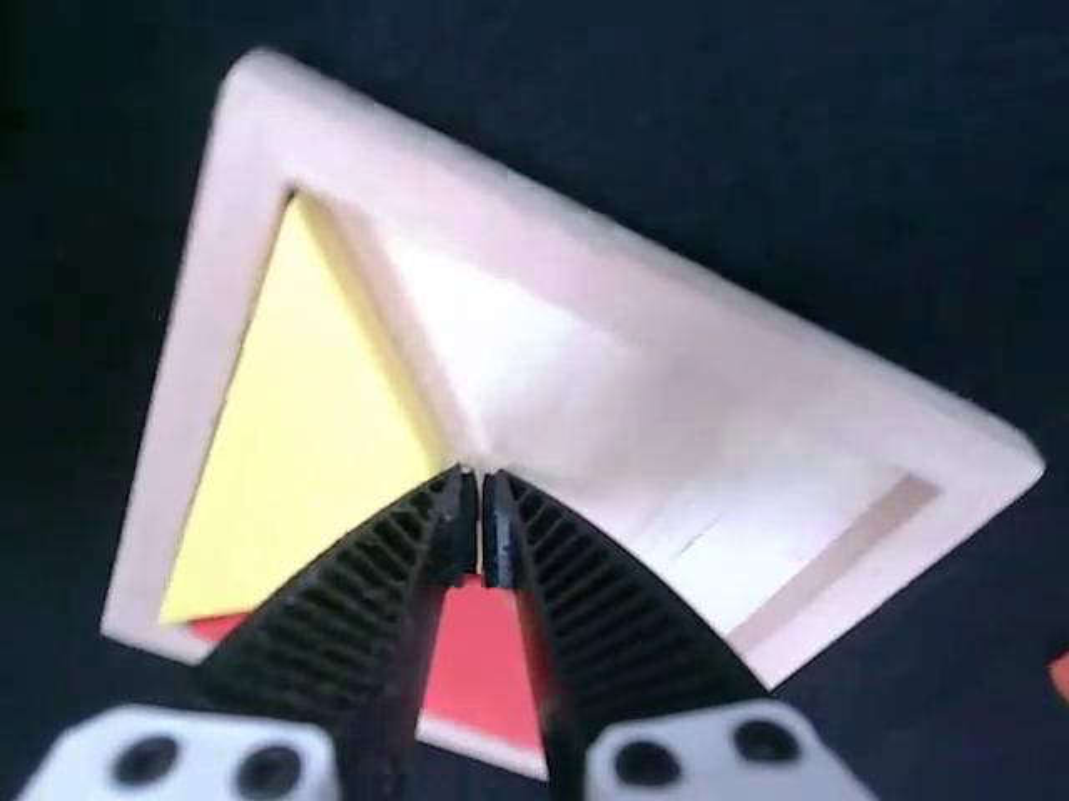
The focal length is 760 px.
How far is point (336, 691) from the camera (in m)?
0.084
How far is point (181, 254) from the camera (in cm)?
11.0
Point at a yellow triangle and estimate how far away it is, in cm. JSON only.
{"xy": [303, 426], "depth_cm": 12.4}
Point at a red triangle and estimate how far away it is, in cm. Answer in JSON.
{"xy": [476, 659], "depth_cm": 15.4}
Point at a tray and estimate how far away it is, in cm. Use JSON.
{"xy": [585, 219], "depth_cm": 10.4}
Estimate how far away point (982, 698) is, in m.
0.165
